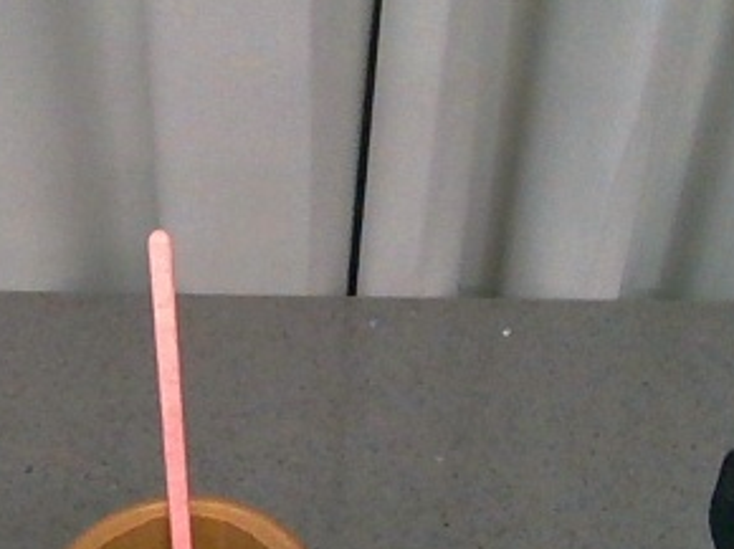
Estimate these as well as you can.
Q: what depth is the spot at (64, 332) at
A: 609 millimetres
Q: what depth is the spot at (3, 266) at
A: 646 millimetres
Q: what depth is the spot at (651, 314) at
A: 677 millimetres
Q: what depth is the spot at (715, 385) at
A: 619 millimetres
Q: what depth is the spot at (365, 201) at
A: 649 millimetres
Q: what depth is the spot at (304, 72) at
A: 576 millimetres
